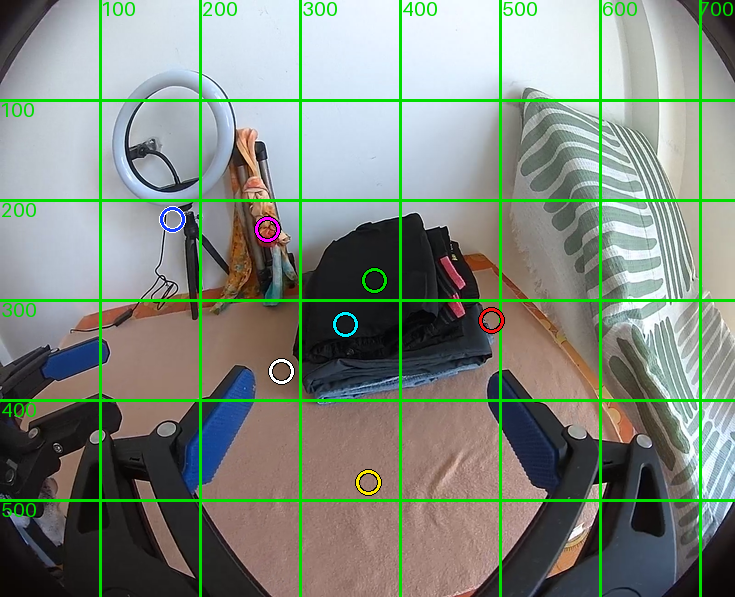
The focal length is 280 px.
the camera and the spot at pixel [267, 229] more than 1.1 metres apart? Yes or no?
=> No
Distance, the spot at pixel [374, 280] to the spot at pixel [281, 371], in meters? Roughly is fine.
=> 0.18
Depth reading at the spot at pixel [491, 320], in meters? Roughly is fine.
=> 0.43
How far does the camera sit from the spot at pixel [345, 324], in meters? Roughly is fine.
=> 0.32
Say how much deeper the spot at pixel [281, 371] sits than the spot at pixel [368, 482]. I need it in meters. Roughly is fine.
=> 0.13
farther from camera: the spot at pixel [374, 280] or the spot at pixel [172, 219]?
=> spot at pixel [172, 219]
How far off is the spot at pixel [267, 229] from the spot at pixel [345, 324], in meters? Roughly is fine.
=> 0.22
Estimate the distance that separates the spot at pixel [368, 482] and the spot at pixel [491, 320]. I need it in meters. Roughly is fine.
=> 0.31
